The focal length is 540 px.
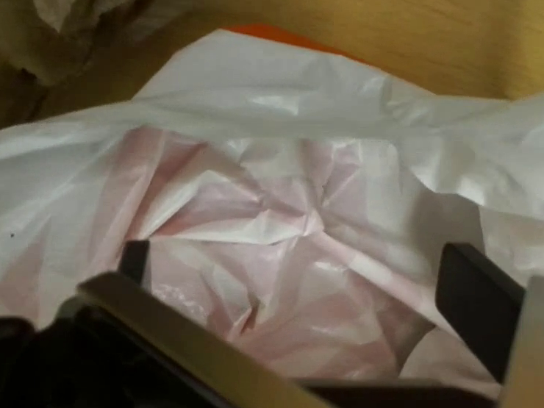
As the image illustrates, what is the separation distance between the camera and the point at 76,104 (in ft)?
0.719

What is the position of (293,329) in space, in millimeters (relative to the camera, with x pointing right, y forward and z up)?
(9, 254, -58)

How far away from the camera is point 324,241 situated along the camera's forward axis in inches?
9.56

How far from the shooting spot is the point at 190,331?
0.097m

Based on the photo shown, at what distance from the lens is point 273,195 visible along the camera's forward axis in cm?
23.1

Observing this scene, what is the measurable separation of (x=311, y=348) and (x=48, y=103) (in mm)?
161

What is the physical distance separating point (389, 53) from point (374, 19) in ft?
0.060

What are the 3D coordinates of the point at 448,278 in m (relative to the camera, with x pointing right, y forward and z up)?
(0.050, 0.165, -0.021)

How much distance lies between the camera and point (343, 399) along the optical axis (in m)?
0.089

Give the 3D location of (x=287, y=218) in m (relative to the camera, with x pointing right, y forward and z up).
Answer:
(0.006, 0.236, -0.006)

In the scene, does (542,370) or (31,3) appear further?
(31,3)

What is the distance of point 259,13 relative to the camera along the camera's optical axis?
0.230 m

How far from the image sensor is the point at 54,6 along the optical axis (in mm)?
148

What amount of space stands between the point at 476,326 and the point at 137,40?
161 mm

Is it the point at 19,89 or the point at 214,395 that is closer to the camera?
the point at 214,395

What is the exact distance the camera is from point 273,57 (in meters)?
0.207

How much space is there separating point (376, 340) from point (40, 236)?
0.159 meters

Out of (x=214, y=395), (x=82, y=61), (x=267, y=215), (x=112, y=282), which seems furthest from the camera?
(x=267, y=215)

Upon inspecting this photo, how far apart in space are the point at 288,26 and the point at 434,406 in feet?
0.595

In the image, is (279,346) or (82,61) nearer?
(82,61)

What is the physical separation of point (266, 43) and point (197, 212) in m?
0.074

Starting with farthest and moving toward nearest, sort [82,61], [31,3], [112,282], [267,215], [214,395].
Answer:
[267,215] > [82,61] > [31,3] > [112,282] > [214,395]

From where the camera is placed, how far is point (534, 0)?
0.892 feet
